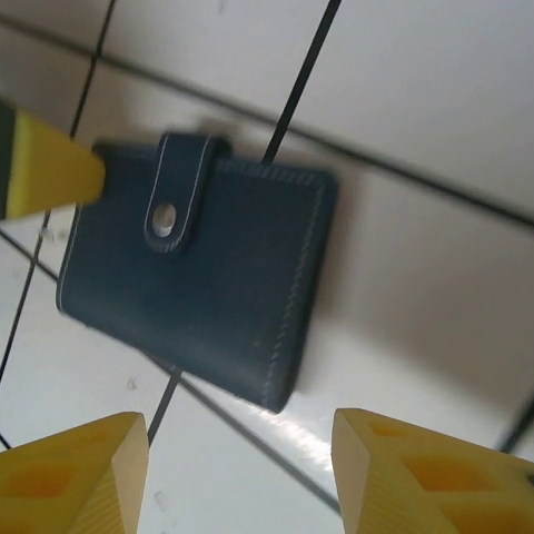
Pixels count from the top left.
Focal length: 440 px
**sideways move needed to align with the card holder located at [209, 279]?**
0.9cm to the left

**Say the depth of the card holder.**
14.7cm

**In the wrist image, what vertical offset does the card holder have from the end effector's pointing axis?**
0.4cm up

